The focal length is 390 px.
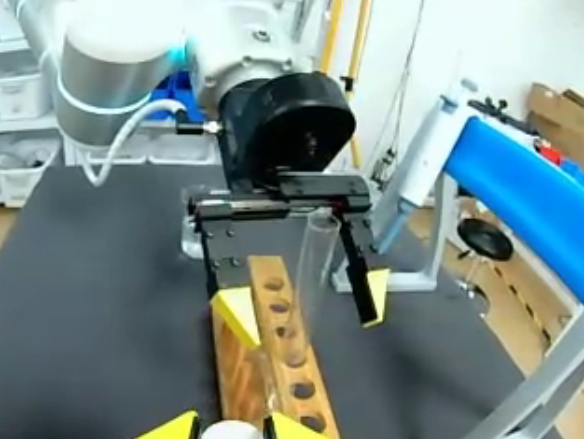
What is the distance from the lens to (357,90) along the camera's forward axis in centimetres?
252.8

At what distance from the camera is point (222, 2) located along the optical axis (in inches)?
12.32

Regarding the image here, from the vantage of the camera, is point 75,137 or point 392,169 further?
point 392,169

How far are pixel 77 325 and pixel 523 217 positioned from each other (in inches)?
17.91

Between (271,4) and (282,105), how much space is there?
0.610 ft

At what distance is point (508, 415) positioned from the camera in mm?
246

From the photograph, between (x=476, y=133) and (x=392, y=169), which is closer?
(x=476, y=133)

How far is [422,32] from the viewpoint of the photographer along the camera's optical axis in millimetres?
2429

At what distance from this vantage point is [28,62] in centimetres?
177.5

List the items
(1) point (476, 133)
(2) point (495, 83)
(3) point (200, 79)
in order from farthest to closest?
(2) point (495, 83)
(1) point (476, 133)
(3) point (200, 79)

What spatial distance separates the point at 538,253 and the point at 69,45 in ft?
1.39

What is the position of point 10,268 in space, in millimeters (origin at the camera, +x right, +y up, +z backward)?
(-369, -54, -421)

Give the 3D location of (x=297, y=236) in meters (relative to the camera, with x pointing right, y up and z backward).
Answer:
(0.009, -0.026, -0.620)

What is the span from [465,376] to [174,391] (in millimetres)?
338

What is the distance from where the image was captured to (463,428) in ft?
1.15

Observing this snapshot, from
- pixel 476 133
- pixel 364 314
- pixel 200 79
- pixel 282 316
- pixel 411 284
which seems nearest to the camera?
pixel 364 314

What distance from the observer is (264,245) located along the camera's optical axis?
0.58 meters

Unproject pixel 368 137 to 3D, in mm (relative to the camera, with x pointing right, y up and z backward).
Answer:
(547, 586, -2724)

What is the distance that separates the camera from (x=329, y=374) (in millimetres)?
393

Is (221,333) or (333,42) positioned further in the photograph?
(333,42)

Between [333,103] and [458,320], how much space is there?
40.9 centimetres

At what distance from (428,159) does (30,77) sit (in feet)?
6.06

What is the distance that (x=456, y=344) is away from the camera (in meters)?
0.47
